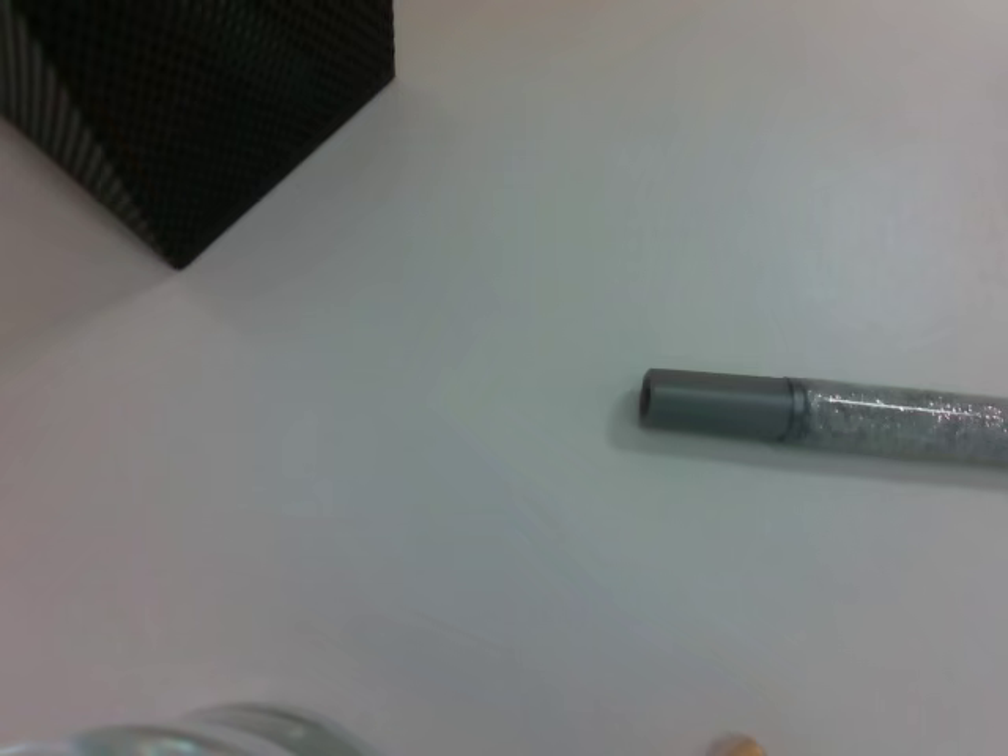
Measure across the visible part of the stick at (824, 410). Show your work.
True size ≈ 1.5 cm
Edges: (821, 451), (827, 382)
Size in the image = sqrt((827 - 821)^2 + (451 - 382)^2) = 69 px
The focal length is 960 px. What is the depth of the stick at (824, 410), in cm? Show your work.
Depth = focal length * true size / size in the image = 960 * 1.5 / 69 = 20.9 cm
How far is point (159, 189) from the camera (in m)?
0.187
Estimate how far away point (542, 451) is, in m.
0.209
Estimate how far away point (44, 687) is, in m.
0.187
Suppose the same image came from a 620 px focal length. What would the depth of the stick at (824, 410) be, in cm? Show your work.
Depth = focal length * true size / size in the image = 620 * 1.5 / 69 = 13.5 cm
